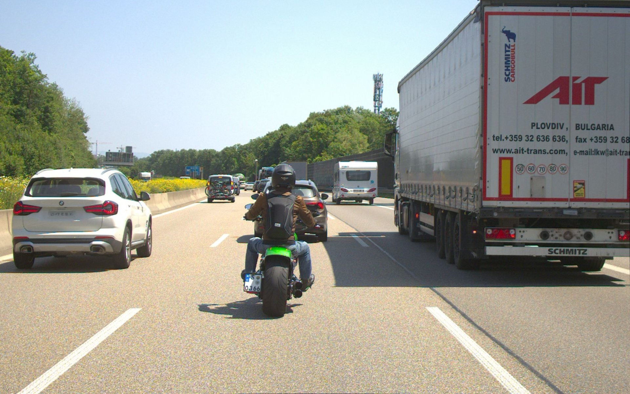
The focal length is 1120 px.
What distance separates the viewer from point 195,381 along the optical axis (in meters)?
8.43

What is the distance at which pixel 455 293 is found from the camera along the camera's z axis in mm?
15051

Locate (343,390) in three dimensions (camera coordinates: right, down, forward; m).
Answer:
(0.22, 1.41, 8.11)

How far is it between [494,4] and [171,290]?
5.86 metres

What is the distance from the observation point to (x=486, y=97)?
15.5m

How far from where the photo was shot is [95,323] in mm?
11666

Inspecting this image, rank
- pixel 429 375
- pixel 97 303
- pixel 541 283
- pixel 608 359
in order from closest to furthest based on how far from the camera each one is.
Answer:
pixel 429 375 → pixel 608 359 → pixel 97 303 → pixel 541 283

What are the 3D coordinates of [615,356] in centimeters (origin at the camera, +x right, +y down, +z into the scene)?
(262, 141, 975)

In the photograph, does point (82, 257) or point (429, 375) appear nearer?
point (429, 375)

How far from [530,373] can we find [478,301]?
511cm

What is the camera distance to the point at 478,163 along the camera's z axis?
608 inches

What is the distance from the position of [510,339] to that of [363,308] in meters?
2.65

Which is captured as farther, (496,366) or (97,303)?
(97,303)

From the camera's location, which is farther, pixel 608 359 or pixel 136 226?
pixel 136 226

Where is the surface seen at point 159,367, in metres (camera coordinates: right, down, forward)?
(-1.21, 1.37, 8.90)

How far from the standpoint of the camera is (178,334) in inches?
428

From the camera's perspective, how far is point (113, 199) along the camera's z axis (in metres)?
17.5

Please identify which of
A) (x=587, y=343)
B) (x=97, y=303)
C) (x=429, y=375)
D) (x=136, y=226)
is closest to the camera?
(x=429, y=375)

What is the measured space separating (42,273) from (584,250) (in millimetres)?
8586

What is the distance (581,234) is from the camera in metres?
15.5

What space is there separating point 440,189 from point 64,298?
9956mm

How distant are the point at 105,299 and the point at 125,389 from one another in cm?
616

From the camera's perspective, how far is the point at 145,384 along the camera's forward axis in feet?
27.3
